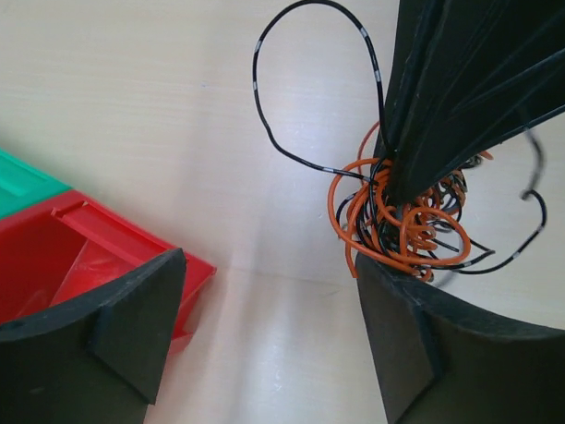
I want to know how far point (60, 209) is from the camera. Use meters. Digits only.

0.233

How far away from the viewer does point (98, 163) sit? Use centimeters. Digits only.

28.8

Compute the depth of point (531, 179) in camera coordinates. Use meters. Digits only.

0.242

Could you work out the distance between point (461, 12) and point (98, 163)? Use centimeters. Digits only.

27.6

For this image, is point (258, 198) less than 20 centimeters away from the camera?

No.

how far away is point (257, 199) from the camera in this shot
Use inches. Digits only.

10.4

